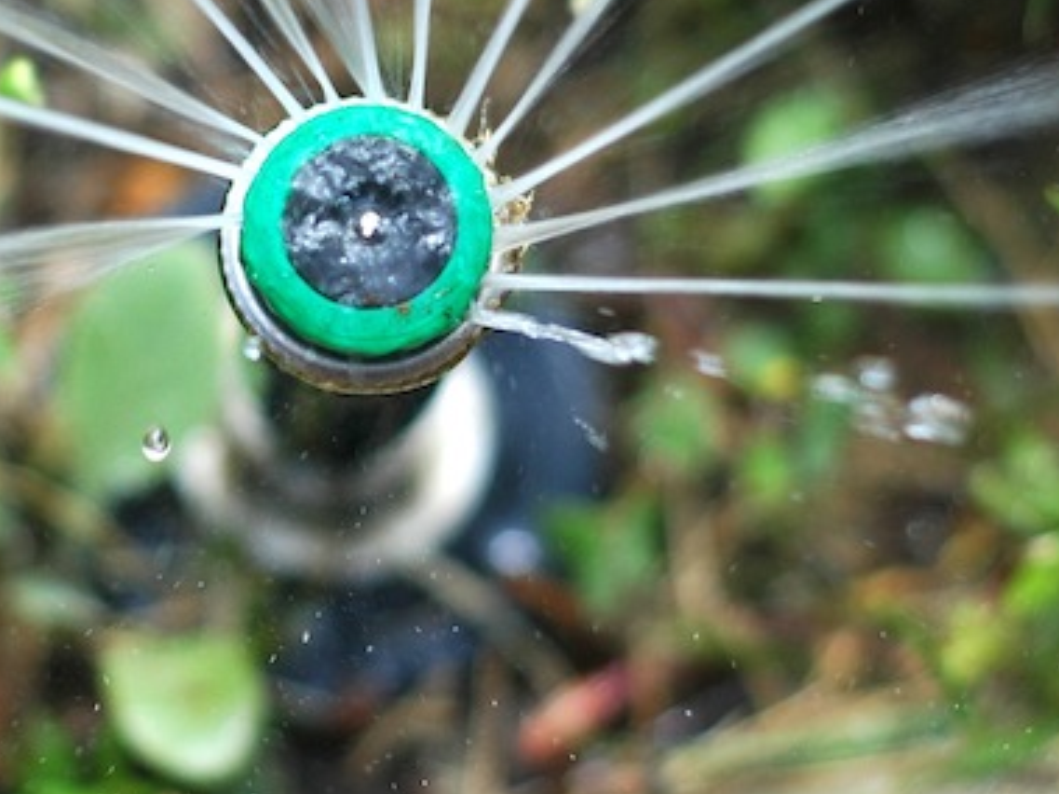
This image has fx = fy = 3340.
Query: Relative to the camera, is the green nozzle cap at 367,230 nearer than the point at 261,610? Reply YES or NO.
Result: YES
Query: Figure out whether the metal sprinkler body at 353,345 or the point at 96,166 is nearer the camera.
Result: metal sprinkler body at 353,345
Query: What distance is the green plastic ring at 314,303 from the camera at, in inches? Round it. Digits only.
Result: 10
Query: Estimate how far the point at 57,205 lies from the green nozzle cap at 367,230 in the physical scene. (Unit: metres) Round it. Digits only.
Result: 0.17
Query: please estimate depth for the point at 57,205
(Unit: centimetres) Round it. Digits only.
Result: 41
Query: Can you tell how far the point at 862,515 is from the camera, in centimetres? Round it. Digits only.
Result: 41
